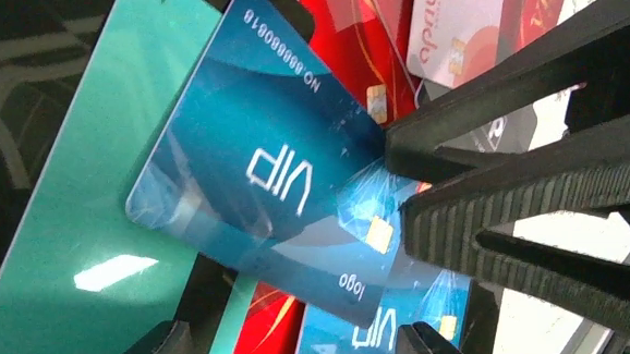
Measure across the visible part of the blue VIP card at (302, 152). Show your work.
Real size ~ 5.3 cm
Endpoints: (243, 272), (338, 82)
Apparent size = sqrt((338 - 243)**2 + (272 - 82)**2) = 212 px
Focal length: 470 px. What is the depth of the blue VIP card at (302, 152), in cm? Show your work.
Depth = focal length * real size / apparent size = 470 * 5.3 / 212 = 11.8 cm
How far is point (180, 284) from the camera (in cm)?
9.7
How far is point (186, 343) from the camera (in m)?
0.092
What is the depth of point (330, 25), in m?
0.118
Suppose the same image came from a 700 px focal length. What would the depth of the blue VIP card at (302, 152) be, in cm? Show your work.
Depth = focal length * real size / apparent size = 700 * 5.3 / 212 = 17.5 cm
